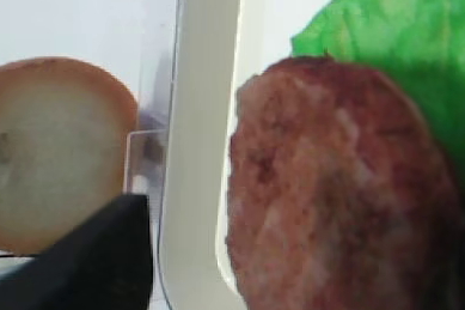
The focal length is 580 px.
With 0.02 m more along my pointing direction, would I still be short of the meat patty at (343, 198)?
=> No.
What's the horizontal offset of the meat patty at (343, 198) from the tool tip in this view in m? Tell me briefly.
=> Probably 0.009 m to the right.
